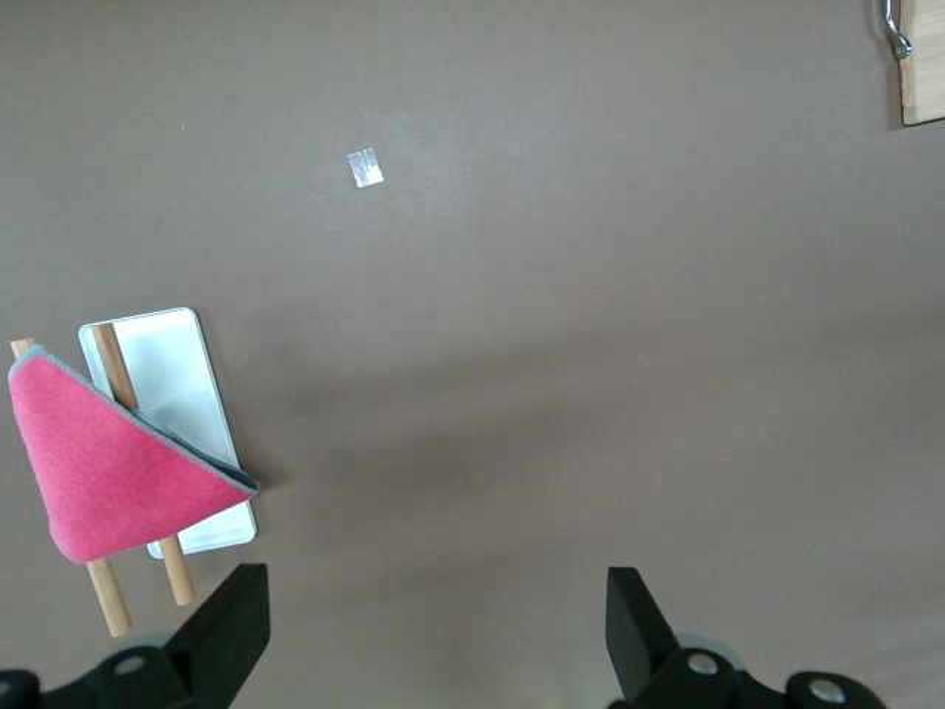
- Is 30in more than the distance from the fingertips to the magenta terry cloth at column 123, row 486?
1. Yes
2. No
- 1
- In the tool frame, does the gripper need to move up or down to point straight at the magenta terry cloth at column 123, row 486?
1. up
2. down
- 2
